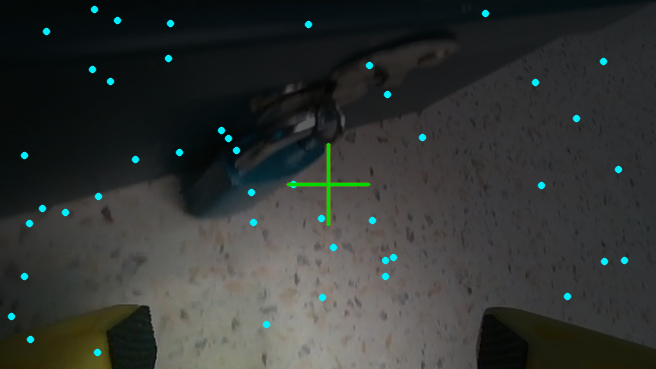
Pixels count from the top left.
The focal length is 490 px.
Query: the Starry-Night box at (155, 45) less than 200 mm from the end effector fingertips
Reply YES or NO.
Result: YES
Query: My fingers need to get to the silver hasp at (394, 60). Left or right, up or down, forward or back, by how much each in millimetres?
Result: 11 mm to the right, 54 mm up, 2 mm back
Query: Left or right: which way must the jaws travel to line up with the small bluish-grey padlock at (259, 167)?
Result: Left
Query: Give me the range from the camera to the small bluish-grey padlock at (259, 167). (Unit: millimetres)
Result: Around 93 mm
